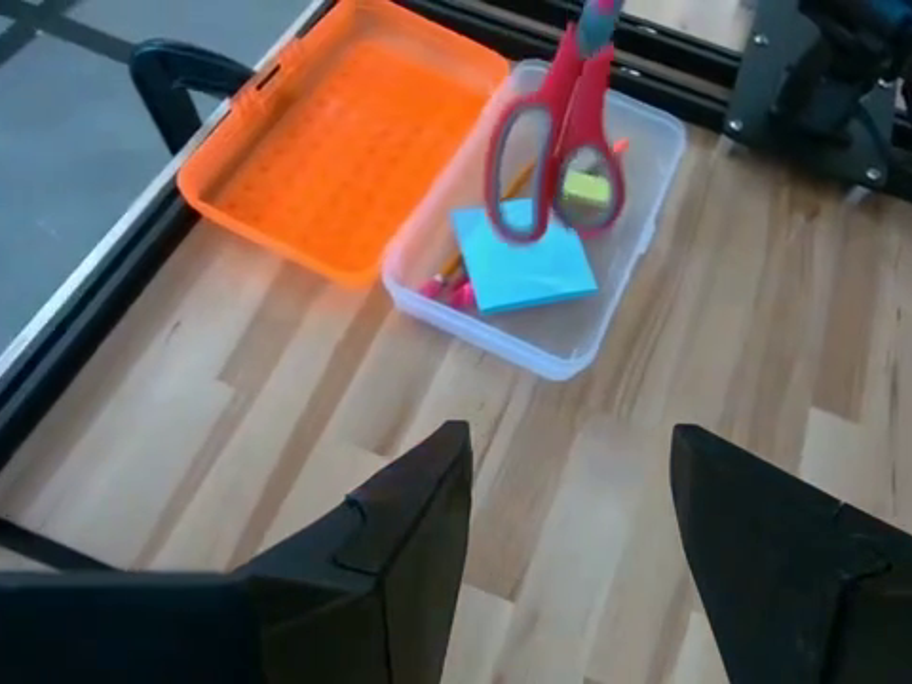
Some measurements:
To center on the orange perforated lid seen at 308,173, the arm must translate left.
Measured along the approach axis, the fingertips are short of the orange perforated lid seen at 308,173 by 33.3 centimetres.
